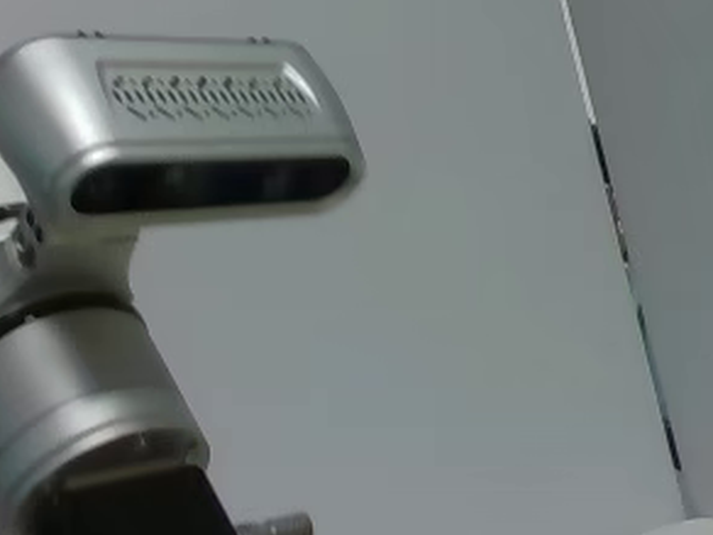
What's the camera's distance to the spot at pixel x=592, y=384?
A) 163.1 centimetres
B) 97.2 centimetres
B
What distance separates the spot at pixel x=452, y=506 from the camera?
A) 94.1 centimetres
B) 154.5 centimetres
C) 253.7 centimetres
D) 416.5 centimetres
A
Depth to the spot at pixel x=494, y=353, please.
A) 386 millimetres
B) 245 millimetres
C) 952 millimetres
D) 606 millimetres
C
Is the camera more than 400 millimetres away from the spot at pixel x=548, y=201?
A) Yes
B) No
A
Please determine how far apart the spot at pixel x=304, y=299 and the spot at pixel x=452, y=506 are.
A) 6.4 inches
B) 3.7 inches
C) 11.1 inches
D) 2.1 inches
A
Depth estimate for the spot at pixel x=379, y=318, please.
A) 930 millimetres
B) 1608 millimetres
A
